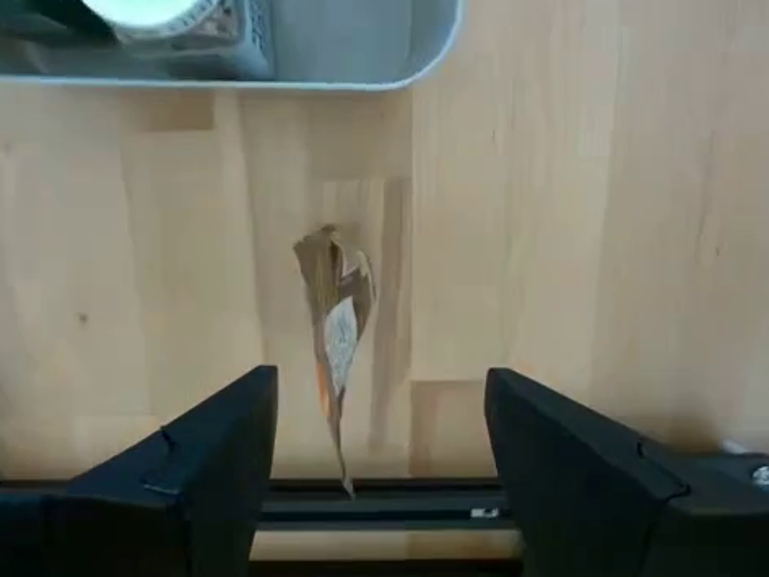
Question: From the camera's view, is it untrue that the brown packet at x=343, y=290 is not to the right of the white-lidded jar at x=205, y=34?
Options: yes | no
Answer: yes

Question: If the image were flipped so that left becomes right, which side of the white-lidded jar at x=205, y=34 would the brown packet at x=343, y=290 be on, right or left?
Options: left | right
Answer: left

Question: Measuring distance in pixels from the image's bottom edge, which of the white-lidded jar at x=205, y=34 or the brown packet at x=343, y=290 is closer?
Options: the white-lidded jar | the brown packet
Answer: the brown packet

